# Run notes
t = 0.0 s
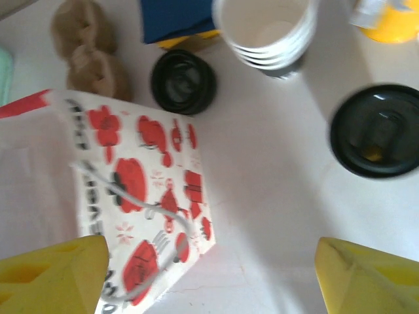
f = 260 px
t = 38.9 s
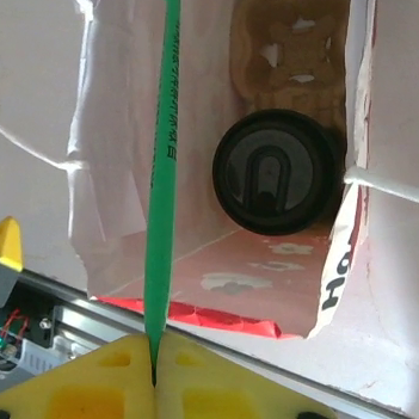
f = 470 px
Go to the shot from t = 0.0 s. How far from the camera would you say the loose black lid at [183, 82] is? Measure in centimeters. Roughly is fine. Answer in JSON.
{"value_cm": 38}
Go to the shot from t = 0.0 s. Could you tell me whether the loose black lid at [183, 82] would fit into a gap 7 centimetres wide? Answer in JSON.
{"value": false}
